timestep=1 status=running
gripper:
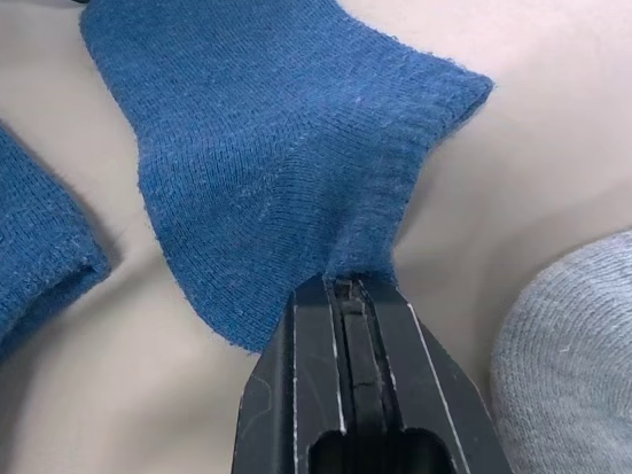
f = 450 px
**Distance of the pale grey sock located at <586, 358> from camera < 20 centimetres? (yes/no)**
Yes

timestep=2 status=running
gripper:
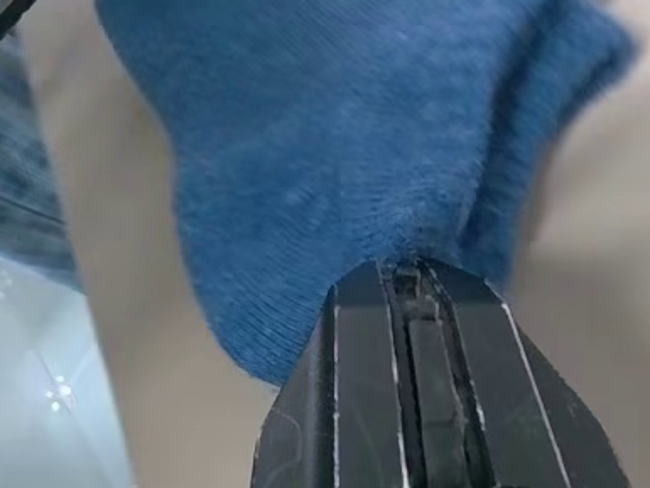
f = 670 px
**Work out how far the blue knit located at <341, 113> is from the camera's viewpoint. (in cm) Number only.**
12.1

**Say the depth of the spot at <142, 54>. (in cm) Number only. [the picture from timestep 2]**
15.7

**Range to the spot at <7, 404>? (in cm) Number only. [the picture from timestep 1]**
10.1

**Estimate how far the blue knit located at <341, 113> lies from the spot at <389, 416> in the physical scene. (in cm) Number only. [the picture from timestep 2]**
7.1

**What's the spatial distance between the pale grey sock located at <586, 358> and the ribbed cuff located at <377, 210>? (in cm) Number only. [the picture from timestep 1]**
5.0

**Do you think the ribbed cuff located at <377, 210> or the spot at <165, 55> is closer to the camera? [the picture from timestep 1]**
ribbed cuff located at <377, 210>

